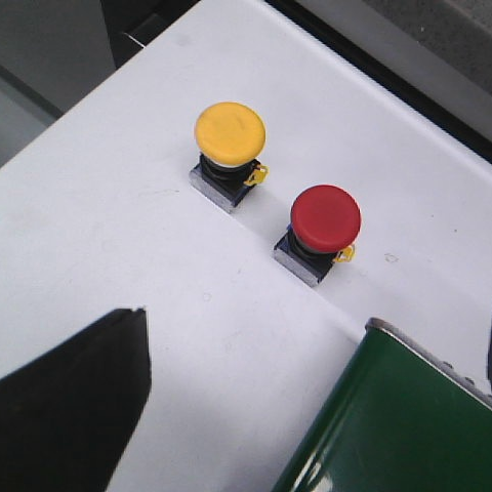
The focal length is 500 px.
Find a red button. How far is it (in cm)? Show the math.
Position in the image: (326, 219)
Edges: (291, 218), (360, 218)
Span in pixels = 360 − 291 = 69 px
Actual span ≈ 3.7 cm
Distance = focal length × actual span ÷ span in pixels = 500 × 3.7 ÷ 69 = 26.8 cm
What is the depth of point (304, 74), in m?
0.389
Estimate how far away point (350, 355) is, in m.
0.315
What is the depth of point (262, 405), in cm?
29.5
